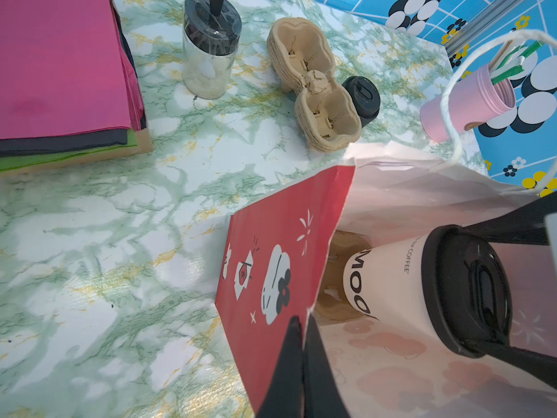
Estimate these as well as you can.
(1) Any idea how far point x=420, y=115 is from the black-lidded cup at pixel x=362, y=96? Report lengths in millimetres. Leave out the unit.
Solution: 255
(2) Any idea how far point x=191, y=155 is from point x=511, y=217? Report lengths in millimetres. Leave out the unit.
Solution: 343
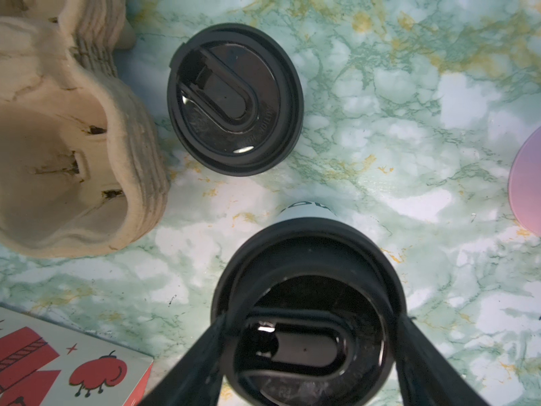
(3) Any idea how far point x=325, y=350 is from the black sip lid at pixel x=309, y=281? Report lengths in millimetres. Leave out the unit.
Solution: 26
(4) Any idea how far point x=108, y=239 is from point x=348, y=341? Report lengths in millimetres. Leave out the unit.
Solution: 151
